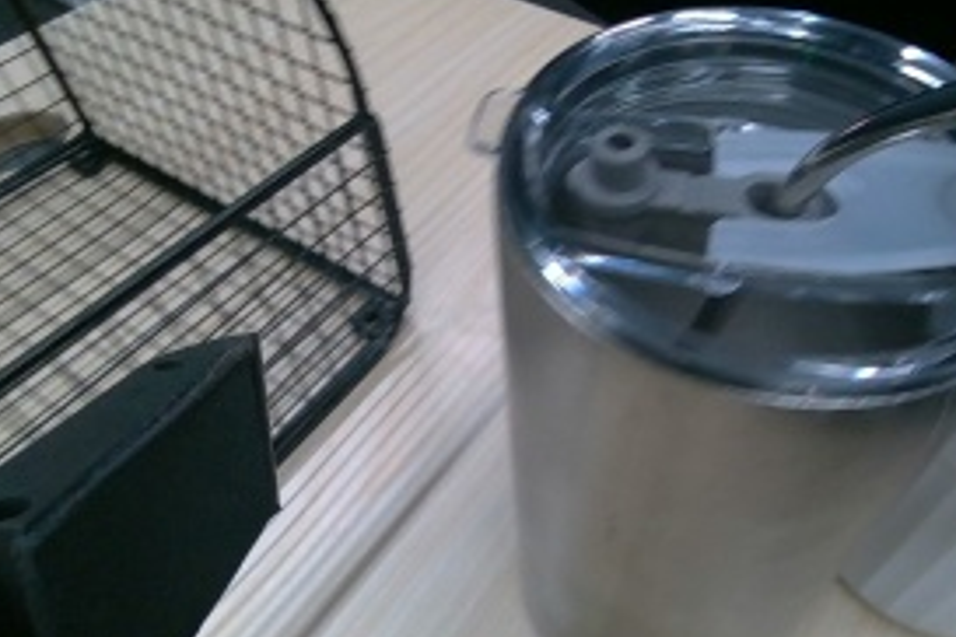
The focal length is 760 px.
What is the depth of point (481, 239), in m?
0.337
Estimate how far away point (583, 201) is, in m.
0.125
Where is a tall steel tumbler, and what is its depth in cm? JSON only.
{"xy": [684, 453], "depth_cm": 11.0}
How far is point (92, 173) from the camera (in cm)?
35.3
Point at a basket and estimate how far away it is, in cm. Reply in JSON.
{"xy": [113, 183], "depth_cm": 35.0}
